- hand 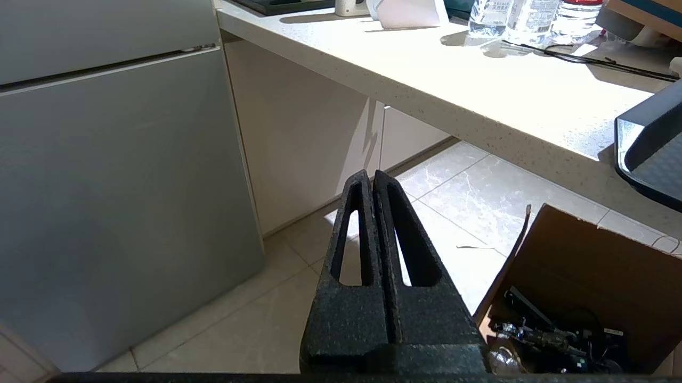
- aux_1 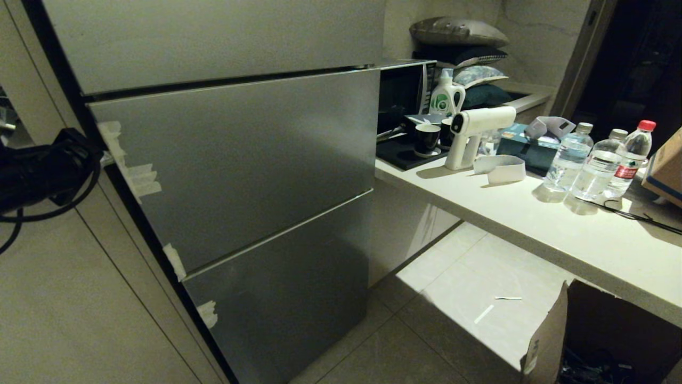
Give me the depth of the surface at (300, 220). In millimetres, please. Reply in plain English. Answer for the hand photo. Estimated at 1440 millimetres.
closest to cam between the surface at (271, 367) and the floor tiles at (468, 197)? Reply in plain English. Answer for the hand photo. the surface at (271, 367)
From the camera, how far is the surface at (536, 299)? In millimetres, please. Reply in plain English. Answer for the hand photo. The depth is 1053 millimetres.
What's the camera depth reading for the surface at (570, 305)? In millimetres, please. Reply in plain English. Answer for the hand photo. The depth is 1002 millimetres.
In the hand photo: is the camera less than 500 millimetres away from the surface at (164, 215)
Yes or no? no
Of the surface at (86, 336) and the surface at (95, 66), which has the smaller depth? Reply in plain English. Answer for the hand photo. The surface at (95, 66), it seems.
